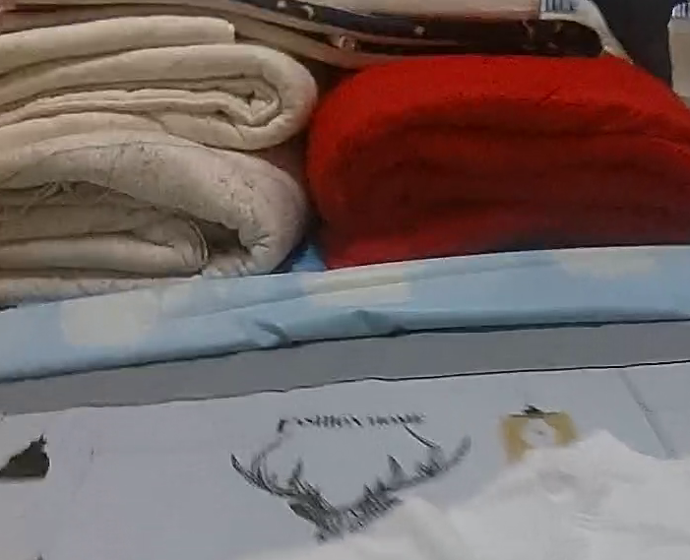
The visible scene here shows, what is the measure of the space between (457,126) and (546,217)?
0.17 meters

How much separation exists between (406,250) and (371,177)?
103mm

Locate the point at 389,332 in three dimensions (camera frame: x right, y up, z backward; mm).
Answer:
(46, -54, -764)

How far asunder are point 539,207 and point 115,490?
0.62 m

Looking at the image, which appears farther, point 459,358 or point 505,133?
point 505,133

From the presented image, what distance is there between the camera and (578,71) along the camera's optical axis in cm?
90.6

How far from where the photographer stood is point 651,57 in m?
1.04

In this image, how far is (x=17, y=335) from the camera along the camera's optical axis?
84.3cm

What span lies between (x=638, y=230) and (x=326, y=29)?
0.49 meters

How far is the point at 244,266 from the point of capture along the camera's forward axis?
89.1 centimetres

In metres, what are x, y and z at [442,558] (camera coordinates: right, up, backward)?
(0.060, -0.177, -0.440)

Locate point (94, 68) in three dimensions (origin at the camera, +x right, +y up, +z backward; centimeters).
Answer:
(-33.6, 28.8, -91.0)

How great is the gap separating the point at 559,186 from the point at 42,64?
710 mm

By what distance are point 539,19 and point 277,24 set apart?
0.35 m

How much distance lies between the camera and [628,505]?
46.1 centimetres

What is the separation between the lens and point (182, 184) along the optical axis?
883 millimetres

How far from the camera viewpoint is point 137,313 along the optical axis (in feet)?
2.78

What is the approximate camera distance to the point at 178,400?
68.2 centimetres

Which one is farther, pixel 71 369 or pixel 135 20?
pixel 135 20

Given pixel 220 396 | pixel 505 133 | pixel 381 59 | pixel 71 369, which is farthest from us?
pixel 381 59

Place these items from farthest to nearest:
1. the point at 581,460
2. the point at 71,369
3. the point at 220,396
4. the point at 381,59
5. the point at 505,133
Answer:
the point at 381,59, the point at 505,133, the point at 71,369, the point at 220,396, the point at 581,460

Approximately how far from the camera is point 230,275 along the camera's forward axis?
0.89m

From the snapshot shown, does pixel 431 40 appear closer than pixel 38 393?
No
